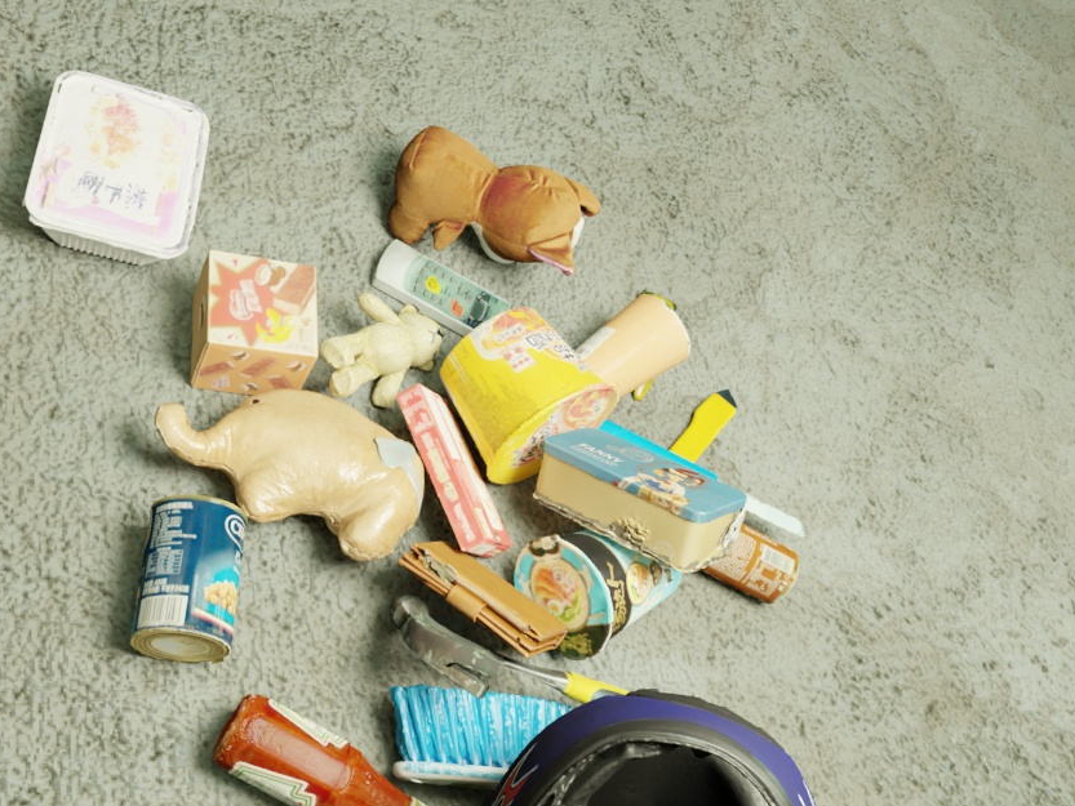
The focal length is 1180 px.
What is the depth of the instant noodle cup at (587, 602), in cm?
102.9
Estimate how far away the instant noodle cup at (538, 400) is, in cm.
106.5
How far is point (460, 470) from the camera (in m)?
1.020
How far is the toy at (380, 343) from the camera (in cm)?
104.6
